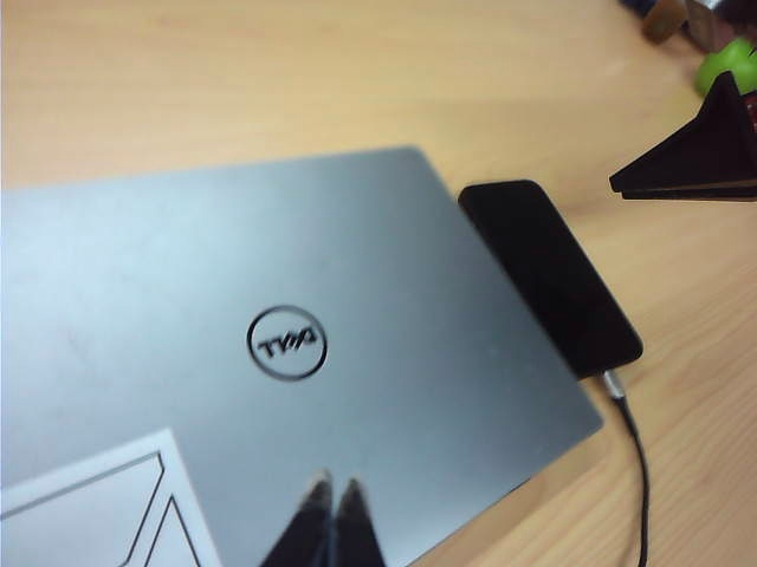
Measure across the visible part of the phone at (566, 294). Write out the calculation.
Real size ~ 16.2 cm
Endpoints: (491, 183), (616, 366)
Apparent size = sqrt((616 - 491)**2 + (366 - 183)**2) = 222 px
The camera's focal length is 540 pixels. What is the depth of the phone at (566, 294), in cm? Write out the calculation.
Depth = focal length * real size / apparent size = 540 * 16.2 / 222 = 39.4 cm
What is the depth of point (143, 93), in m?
0.341
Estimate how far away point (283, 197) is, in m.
0.313
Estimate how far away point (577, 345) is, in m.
0.353
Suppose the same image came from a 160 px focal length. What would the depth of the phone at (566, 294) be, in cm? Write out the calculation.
Depth = focal length * real size / apparent size = 160 * 16.2 / 222 = 11.7 cm
